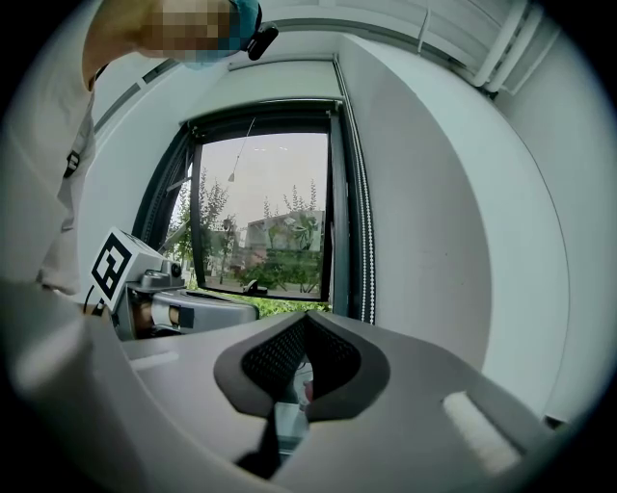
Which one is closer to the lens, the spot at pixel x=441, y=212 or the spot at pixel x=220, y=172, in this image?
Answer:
the spot at pixel x=441, y=212
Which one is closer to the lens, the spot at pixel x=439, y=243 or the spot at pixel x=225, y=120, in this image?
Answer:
the spot at pixel x=439, y=243
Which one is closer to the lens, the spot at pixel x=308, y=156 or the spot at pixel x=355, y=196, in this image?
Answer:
the spot at pixel x=355, y=196
